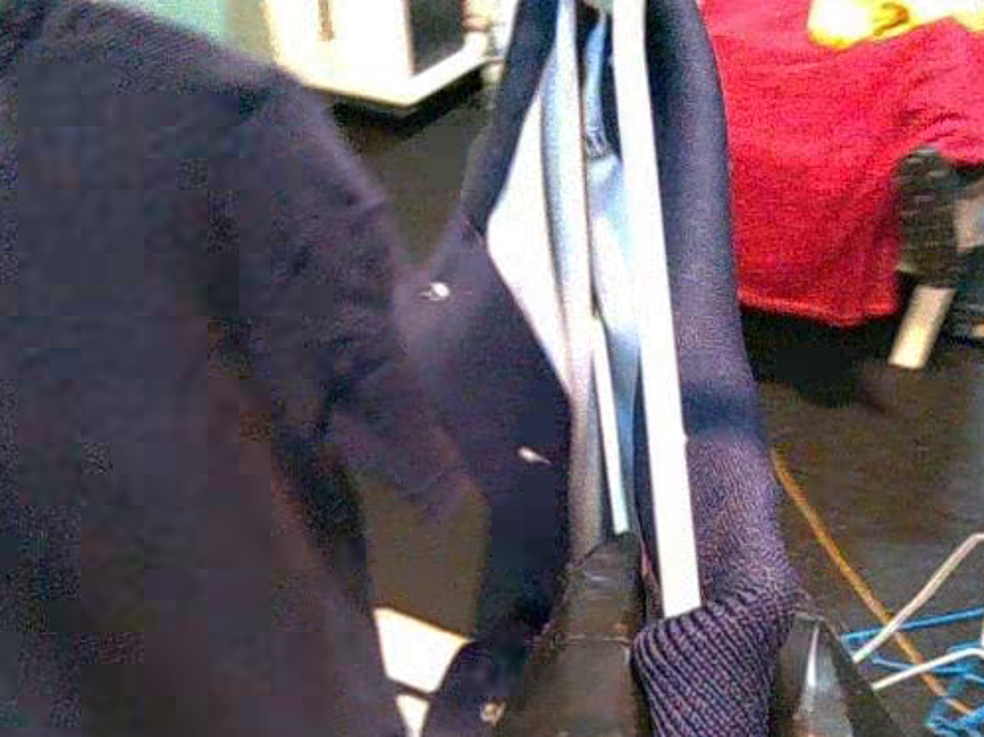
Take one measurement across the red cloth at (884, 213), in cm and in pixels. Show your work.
True size ≈ 36.4 cm
Edge pixels: (884, 40), (884, 313)
Size in the image = 313 − 40 = 273 px
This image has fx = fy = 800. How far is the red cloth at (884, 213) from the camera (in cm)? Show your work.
Depth = focal length × true size / size in the image = 800 × 36.4 / 273 = 106.7 cm
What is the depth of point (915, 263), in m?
0.99
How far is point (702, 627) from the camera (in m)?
0.07
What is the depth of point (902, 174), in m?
0.95
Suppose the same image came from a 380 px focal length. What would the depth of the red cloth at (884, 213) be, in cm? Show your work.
Depth = focal length × true size / size in the image = 380 × 36.4 / 273 = 50.7 cm
